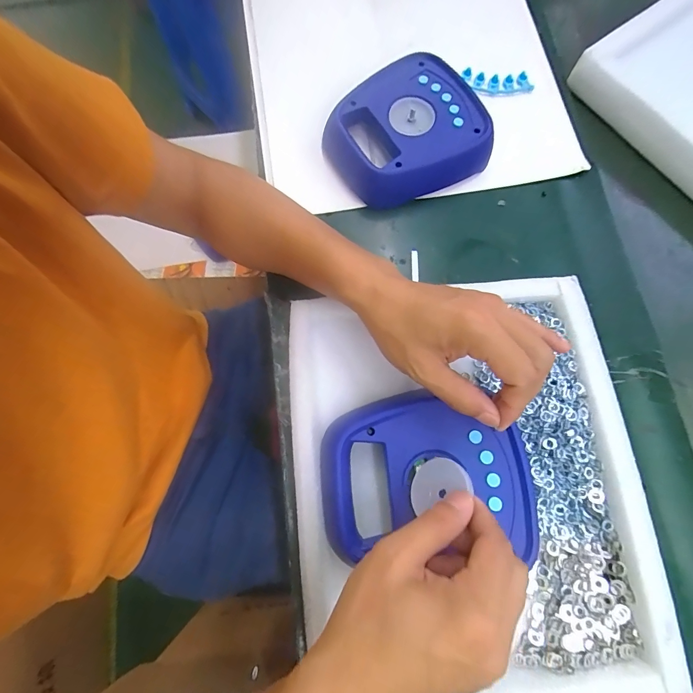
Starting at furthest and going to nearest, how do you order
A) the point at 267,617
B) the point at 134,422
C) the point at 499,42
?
the point at 267,617 → the point at 499,42 → the point at 134,422

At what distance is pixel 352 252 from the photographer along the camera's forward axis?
307 mm

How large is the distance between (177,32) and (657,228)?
124.5cm

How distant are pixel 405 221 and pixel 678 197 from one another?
12.87 inches

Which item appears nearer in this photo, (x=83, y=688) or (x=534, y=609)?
(x=534, y=609)

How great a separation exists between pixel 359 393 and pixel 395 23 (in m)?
0.682

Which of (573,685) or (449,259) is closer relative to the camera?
(573,685)

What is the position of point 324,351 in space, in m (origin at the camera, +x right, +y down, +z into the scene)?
(-0.022, 0.005, 0.361)

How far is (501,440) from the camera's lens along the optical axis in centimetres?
29.7

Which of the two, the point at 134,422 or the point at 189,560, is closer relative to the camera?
the point at 134,422

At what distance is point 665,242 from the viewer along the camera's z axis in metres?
0.409

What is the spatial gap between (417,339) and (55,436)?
0.986 feet

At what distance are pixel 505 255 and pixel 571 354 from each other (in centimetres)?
13.8

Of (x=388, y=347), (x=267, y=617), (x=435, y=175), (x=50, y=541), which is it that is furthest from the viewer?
(x=267, y=617)

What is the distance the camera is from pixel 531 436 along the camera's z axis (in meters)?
0.328

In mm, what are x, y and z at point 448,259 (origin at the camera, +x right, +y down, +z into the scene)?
(121, -103, 417)

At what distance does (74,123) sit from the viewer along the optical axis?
247mm

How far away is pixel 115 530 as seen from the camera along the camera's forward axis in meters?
0.383

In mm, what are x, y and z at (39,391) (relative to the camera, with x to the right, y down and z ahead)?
(-233, 34, 267)

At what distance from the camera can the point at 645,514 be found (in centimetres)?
30.0

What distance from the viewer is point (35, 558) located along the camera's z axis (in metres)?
0.288

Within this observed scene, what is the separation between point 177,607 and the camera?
3.308ft

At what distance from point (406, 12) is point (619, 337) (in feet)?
2.065
